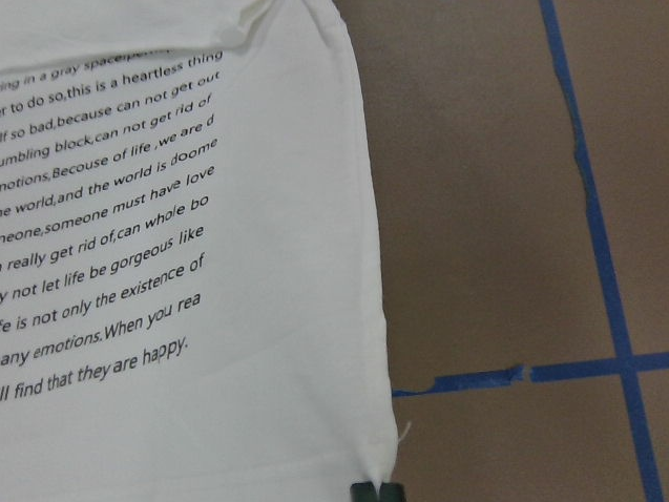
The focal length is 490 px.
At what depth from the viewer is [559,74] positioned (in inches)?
13.53

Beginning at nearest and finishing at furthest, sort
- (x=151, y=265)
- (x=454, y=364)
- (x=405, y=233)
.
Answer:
(x=151, y=265) → (x=454, y=364) → (x=405, y=233)

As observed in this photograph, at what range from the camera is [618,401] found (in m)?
0.293

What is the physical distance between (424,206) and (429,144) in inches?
1.82

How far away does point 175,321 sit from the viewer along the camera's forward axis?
0.916 feet

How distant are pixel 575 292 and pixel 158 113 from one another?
0.973ft

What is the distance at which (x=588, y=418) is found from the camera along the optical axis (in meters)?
0.293

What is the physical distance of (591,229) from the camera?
1.044 ft

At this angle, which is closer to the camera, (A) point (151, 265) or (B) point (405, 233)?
(A) point (151, 265)

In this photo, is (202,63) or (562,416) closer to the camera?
(562,416)

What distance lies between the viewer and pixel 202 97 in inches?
12.57

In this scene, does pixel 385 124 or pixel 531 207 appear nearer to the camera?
pixel 531 207

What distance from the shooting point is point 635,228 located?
0.317 meters

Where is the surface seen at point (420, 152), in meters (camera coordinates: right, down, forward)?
(0.061, -0.070, 0.345)

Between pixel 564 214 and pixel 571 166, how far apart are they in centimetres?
3.5

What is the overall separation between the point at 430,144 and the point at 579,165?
0.101 m

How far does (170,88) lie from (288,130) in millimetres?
97

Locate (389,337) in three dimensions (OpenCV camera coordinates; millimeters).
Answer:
(36, 57, 321)

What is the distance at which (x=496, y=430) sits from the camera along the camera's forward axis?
299mm

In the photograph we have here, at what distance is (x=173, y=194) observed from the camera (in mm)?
304

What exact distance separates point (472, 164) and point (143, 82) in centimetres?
23.3

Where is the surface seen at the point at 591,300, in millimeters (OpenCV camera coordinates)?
(164, 32, 309)

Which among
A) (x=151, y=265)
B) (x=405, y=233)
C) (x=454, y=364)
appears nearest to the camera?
(x=151, y=265)
